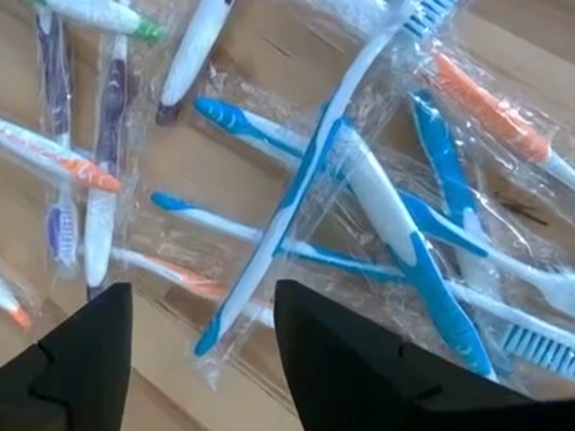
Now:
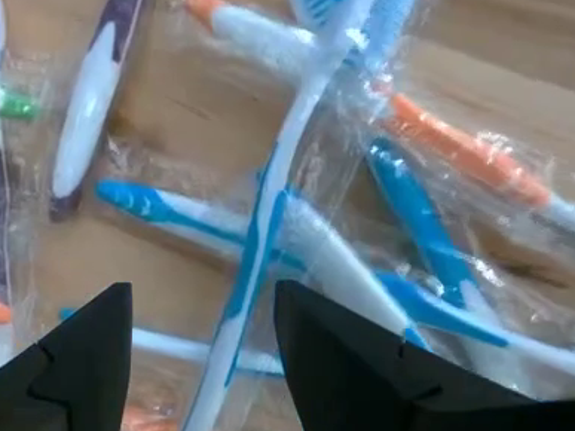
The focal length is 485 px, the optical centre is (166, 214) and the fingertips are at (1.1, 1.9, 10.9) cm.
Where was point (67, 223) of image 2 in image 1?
[169, 126]
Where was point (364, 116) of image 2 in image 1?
[413, 70]
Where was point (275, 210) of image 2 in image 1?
[330, 134]
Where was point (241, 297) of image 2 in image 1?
[293, 196]
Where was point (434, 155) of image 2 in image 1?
[463, 107]
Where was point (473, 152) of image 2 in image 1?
[494, 109]
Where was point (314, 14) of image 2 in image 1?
out of view
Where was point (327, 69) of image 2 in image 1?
[390, 29]
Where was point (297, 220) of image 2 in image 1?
[346, 143]
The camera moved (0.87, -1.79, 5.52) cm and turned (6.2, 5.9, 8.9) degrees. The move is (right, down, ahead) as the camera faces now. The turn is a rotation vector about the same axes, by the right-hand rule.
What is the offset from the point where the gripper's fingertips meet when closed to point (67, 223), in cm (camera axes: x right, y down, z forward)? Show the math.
Match in image 1: (169, 126)
Lens distortion: small
Corrected for the turn = (169, 126) rotated by (-6.2, -5.9, -8.9) degrees = (110, 183)
Shift in x = 110 − 67 = 43 px
Pixels from centre = 110 − 166 = -56 px
Depth = (focal length × move right − pixels from centre × move ahead) / shift = (485 × 0.87 − (-56) × 5.52) / 43 = (421.95 − (-309.12)) / 43 = 731.07 / 43 = 17.0 cm
Right of the camera = (x − centre x) × depth / focal length = (67 − 166) × 17.0 / 485 = -3.5 cm
Down from the camera = (y − centre y) × depth / focal length = (223 − 214) × 17.0 / 485 = 0.3 cm
Offset = (right, down, depth) − fingertips = (-3.5, 0.3, 17.0) − (1.1, 1.9, 10.9) = (-4.6, -1.6, 6.1) cm
Would closing now pinch that exact spot? no
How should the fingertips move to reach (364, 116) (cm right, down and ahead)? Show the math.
Match in image 1: (413, 70)
Lens distortion: small
Corrected for the turn = (413, 70) rotated by (-6.2, -5.9, -8.9) degrees = (328, 100)
Shift in x = 328 − 364 = -36 px
Pixels from centre = 328 − 166 = 162 px
Depth = (focal length × move right − pixels from centre × move ahead) / shift = (485 × 0.87 − 162 × 5.52) / (-36) = (421.95 − 894.24) / (-36) = -472.29 / (-36) = 13.1 cm
Right of the camera = (x − centre x) × depth / focal length = (364 − 166) × 13.1 / 485 = 5.3 cm
Down from the camera = (y − centre y) × depth / focal length = (116 − 214) × 13.1 / 485 = -2.6 cm
Offset = (right, down, depth) − fingertips = (5.3, -2.6, 13.1) − (1.1, 1.9, 10.9) = (4.2, -4.5, 2.2) cm
Would closing now pinch that exact spot? no
